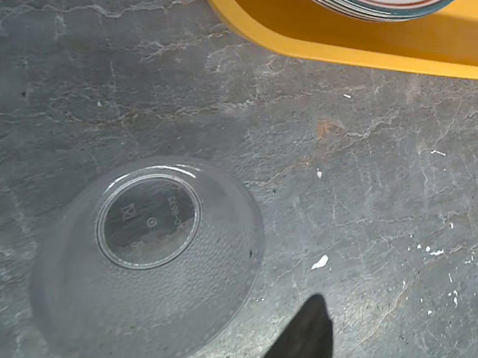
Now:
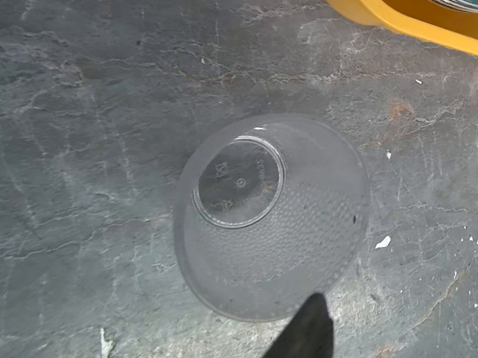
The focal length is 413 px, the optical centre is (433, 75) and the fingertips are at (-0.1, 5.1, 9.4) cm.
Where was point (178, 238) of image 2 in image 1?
[65, 292]
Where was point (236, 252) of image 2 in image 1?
[145, 294]
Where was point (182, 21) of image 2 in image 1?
[71, 65]
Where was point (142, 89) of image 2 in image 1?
[32, 141]
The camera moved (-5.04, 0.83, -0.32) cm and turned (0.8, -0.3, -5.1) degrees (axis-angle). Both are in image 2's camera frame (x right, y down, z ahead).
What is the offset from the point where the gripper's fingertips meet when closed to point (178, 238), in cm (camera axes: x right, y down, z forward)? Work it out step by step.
Same point in image 1: (65, 292)
Lens distortion: small
With the camera's turn undone = (65, 292) rotated by (-0.8, 0.3, 5.1) degrees = (48, 265)
Disparity in x = 48 - 178 = -130 px
Pixels from centre = 48 - 433 = -385 px
Depth = (focal length * move right - pixels from centre * move ahead) / disparity = (413 * (-5.04) - (-385) * (-0.32)) / (-130) = (-2081.52 - 123.2) / (-130) = -2204.72 / (-130) = 17.0 cm
Right of the camera: about -10.6 cm
Down from the camera: about 6.2 cm
From the fingertips = (right, down, depth) - fingertips = (-10.6, 6.2, 17.0) - (-0.1, 5.1, 9.4) = (-10.5, 1.1, 7.6) cm
Between the fingers? no
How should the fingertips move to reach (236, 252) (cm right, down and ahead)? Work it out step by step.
Same point in image 1: (145, 294)
Lens distortion: small
With the camera's turn undone = (145, 294) rotated by (-0.8, 0.3, 5.1) degrees = (128, 274)
Disparity in x = 128 - 236 = -108 px
Pixels from centre = 128 - 433 = -305 px
Depth = (focal length * move right - pixels from centre * move ahead) / disparity = (413 * (-5.04) - (-305) * (-0.32)) / (-108) = (-2081.52 - 97.6) / (-108) = -2179.12 / (-108) = 20.2 cm
Right of the camera: about -9.6 cm
Down from the camera: about 8.1 cm
From the fingertips = (right, down, depth) - fingertips = (-9.6, 8.1, 20.2) - (-0.1, 5.1, 9.4) = (-9.5, 3.0, 10.8) cm
Between the fingers? no
